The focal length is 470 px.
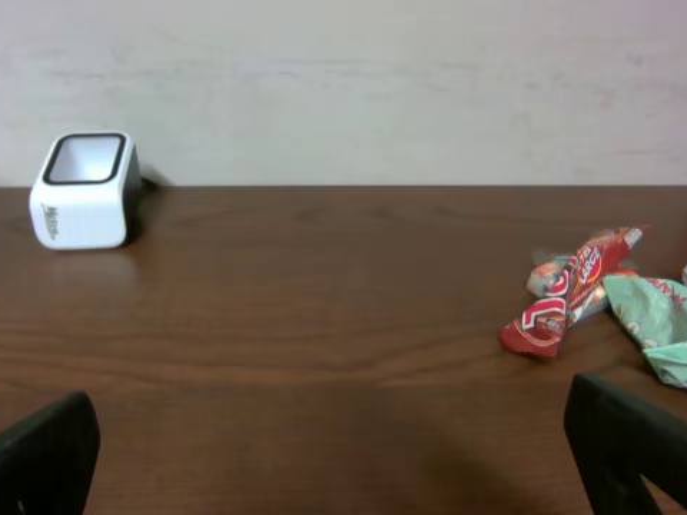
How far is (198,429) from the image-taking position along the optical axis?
0.28 meters

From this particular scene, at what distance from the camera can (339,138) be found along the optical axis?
579 mm

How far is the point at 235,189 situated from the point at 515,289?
0.36 m

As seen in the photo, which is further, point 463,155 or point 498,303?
point 463,155

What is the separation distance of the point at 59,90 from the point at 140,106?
0.09 metres

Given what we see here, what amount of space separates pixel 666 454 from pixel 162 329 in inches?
13.74

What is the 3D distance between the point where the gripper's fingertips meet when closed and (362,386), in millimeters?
233

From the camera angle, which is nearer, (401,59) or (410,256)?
(410,256)

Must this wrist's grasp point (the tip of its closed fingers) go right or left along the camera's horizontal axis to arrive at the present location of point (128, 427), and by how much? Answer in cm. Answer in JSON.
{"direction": "left", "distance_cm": 13.0}

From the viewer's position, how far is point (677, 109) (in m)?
0.60

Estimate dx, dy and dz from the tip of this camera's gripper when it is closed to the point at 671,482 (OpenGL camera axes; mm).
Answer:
(52, 2, 26)

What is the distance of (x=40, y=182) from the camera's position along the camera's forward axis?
17.05 inches

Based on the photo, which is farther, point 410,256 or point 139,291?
point 410,256

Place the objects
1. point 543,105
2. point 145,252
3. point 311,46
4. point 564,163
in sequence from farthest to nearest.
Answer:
1. point 564,163
2. point 543,105
3. point 311,46
4. point 145,252

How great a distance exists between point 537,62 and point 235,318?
45.7 cm

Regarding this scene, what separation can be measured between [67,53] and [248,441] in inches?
18.88

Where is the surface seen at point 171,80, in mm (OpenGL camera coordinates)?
(-200, 205, -527)

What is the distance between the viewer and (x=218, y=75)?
528 millimetres

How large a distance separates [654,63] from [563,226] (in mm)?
233

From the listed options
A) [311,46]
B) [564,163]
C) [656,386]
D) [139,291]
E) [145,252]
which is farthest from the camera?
[564,163]

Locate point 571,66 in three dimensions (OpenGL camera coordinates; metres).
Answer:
(0.270, 0.226, -0.559)

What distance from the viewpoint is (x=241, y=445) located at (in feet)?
0.91

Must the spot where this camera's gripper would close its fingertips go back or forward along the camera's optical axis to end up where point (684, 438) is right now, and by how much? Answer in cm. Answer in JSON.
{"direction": "back", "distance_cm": 2.5}

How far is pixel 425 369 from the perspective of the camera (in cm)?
33.9

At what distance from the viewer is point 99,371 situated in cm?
32.1

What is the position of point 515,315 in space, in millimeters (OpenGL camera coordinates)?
(144, -49, -396)

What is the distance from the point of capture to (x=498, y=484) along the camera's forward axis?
10.43 inches
